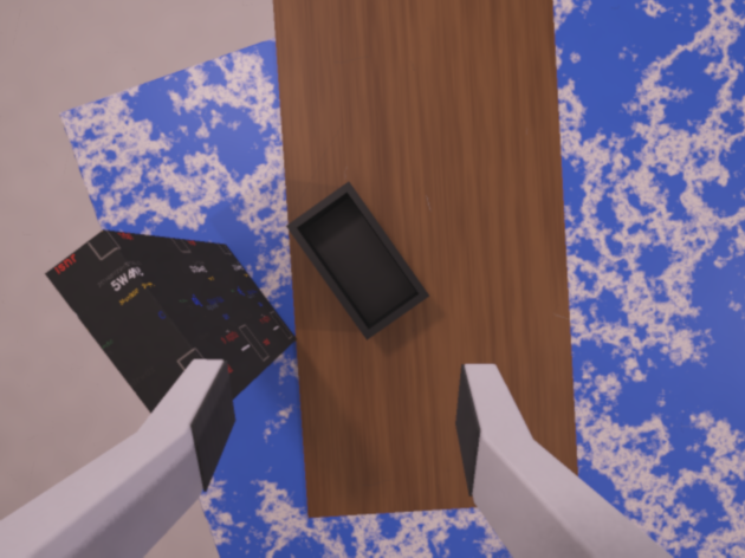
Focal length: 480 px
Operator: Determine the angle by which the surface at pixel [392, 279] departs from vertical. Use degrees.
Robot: Roughly 90°.
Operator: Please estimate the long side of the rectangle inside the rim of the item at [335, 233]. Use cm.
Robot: Roughly 8.3 centimeters.
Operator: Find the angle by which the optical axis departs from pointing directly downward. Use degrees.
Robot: Roughly 2°.
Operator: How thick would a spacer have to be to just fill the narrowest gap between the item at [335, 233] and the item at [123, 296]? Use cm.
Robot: Roughly 4.5 centimeters.
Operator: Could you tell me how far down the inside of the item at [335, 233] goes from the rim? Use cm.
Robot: Roughly 2.7 centimeters.
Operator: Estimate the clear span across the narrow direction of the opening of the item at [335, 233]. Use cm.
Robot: Roughly 4.1 centimeters.
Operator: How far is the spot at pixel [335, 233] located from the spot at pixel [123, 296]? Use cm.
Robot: Roughly 17.0 centimeters.
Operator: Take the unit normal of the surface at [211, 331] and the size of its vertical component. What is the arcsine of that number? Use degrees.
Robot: Roughly 0°.
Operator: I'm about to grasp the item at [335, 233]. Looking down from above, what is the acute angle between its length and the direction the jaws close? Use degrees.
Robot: Roughly 54°.
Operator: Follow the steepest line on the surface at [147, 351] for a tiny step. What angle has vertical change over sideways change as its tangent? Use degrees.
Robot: Roughly 0°.
